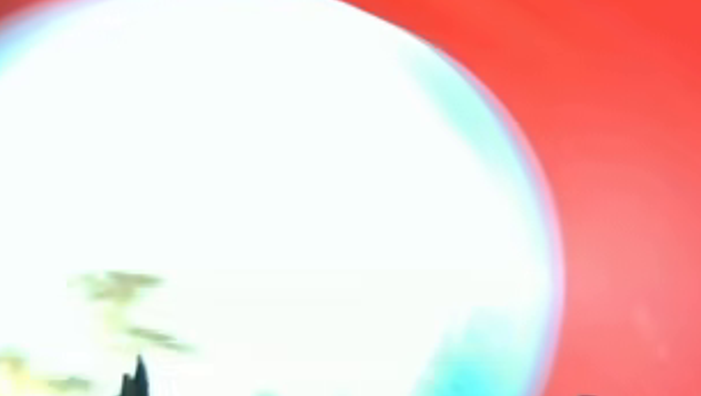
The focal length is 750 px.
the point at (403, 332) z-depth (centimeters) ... 23.5
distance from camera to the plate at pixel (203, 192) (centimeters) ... 20.0
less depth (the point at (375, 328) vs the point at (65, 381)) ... point at (65, 381)
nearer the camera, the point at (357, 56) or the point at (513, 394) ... point at (357, 56)
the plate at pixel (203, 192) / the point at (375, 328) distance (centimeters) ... 7.0
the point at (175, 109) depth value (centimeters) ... 19.2
